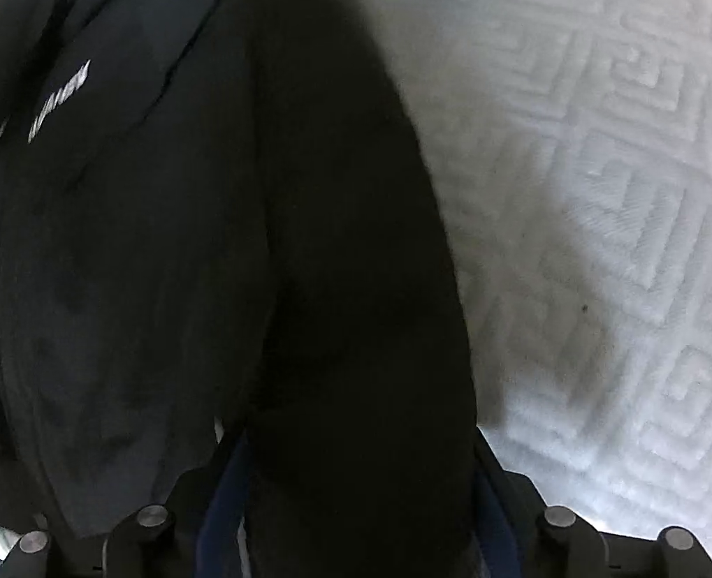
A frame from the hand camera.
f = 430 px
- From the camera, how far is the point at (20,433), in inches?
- Around 8.9 in.
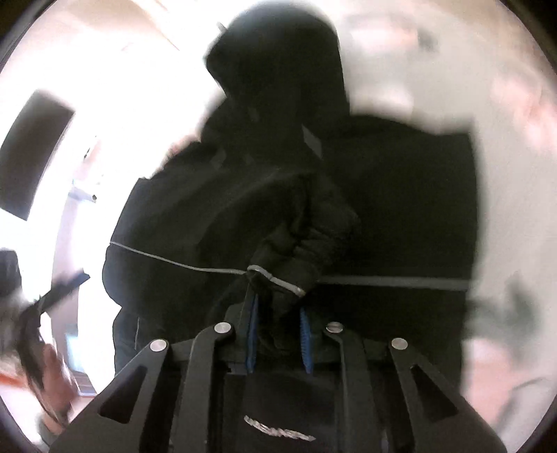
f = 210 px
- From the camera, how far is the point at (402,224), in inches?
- Around 5.1 in.
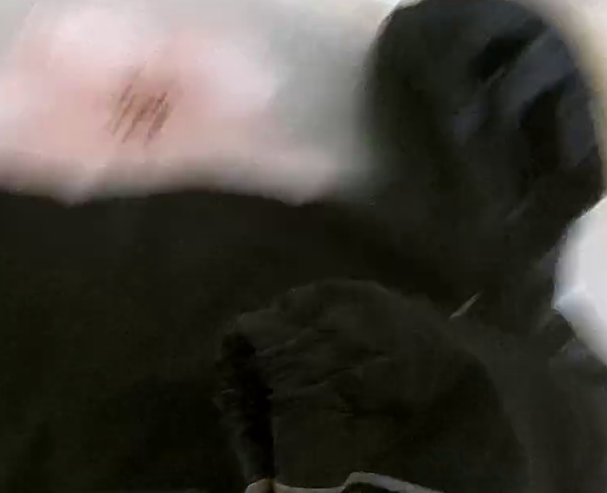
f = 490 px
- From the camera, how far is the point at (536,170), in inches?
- Around 14.7 in.
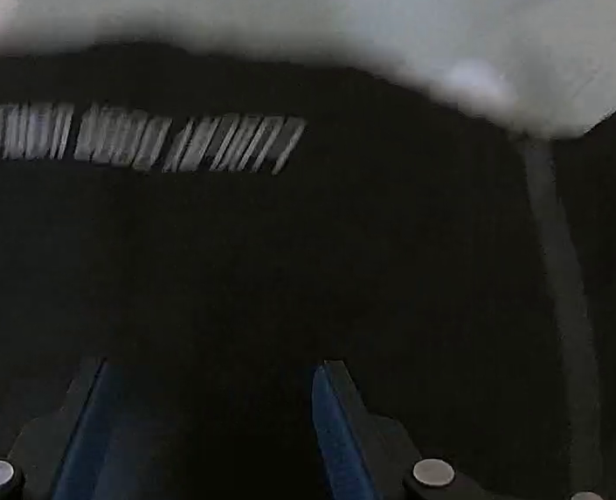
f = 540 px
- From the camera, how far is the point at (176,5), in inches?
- Around 13.0 in.
